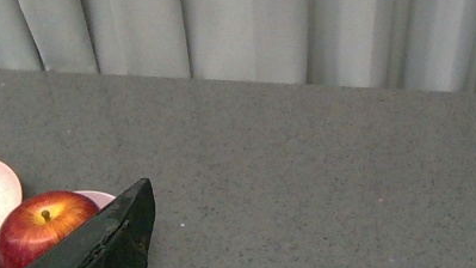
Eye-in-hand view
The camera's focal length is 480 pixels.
The gap from the gripper tips to the apple is around 342 mm.
